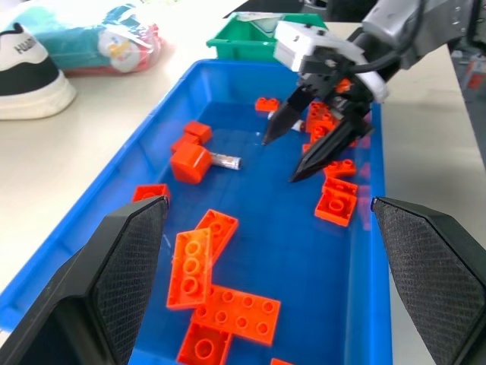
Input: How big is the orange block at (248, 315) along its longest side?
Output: Roughly 5.0 centimetres
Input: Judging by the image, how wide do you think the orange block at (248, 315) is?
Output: Roughly 2.7 centimetres
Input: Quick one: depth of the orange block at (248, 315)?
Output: Roughly 20.1 centimetres
